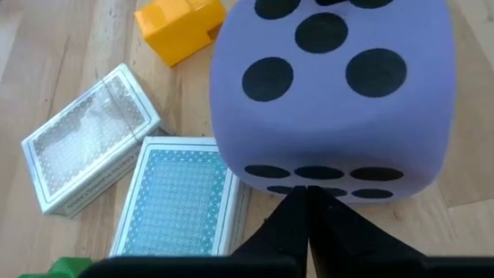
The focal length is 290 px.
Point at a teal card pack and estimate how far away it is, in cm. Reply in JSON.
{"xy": [181, 221], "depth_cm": 14.7}
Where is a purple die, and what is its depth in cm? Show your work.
Location: (332, 72)
Opposite edges: (211, 93), (454, 93)
Span in pixels = 454 − 211 = 243 px
Actual span ≈ 7.1 cm
Distance from the camera = focal length × actual span ÷ span in pixels = 290 × 7.1 ÷ 243 = 8.5 cm
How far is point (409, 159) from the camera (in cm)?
8.1
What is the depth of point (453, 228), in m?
0.131
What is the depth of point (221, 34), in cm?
10.2
